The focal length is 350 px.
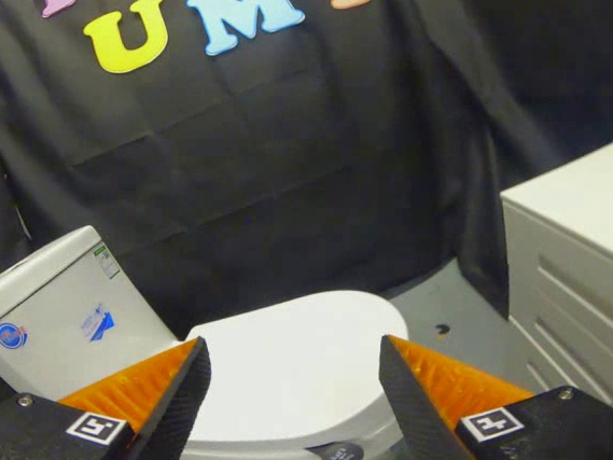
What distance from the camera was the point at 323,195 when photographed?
1.26 meters

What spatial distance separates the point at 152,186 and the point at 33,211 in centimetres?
51.6

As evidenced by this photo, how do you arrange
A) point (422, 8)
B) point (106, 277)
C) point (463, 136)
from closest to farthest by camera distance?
point (106, 277) → point (422, 8) → point (463, 136)

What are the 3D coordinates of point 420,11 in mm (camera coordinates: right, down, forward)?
(392, -816, 884)

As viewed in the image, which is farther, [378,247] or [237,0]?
[378,247]

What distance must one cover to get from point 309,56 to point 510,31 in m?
0.70

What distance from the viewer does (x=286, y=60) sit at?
1074mm

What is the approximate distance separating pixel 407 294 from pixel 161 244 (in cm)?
98.4

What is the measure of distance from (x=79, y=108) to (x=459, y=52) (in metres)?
1.34

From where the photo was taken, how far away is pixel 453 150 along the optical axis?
1.18 m

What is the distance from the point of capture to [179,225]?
1.20 metres

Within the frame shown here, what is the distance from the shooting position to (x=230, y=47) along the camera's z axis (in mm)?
1030

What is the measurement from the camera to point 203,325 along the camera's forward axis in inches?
28.07

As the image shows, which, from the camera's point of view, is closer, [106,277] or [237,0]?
[106,277]

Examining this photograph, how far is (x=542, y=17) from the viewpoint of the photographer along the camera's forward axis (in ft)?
1.83

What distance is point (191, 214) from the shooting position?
1199 millimetres

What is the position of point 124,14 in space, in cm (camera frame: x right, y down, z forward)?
(-69.5, -90.0, 91.8)

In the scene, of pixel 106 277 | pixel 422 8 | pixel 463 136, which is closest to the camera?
pixel 106 277

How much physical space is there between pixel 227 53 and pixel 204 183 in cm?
53.9

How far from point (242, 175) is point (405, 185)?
2.010ft

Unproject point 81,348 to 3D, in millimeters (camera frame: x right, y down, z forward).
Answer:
(-371, 244, 459)

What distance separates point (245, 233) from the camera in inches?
49.52

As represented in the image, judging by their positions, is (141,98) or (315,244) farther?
(315,244)
